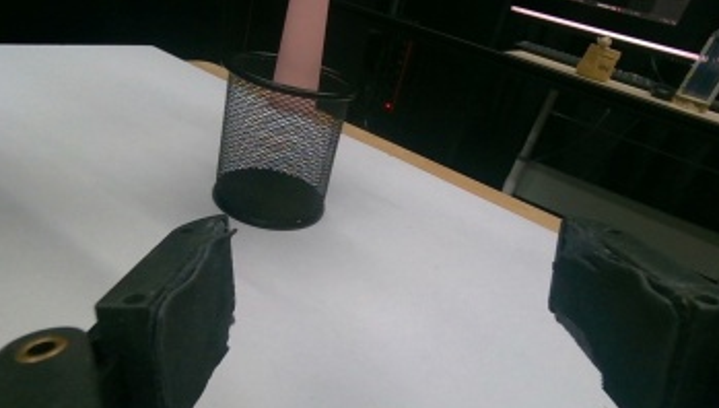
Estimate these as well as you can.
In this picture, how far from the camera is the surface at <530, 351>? Looks like 10 inches.
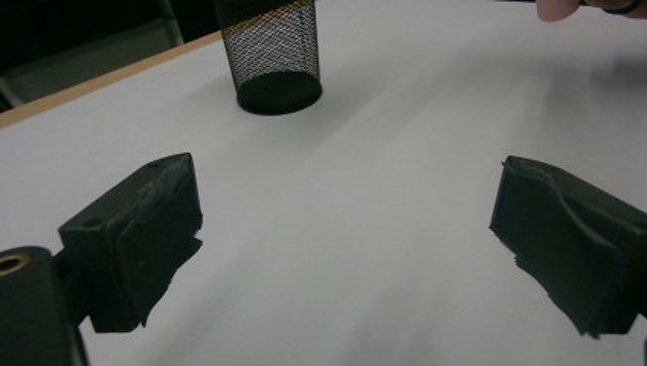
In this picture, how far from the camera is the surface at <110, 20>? Looks like 61 inches.
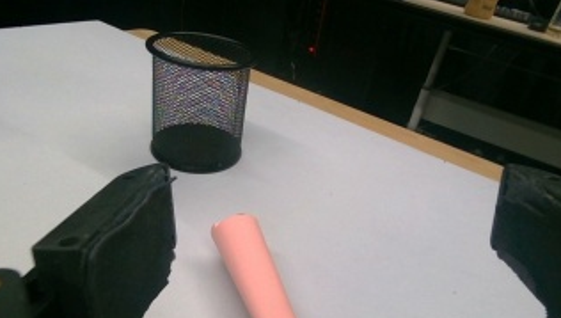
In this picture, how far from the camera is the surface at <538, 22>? Looks like 46 inches.
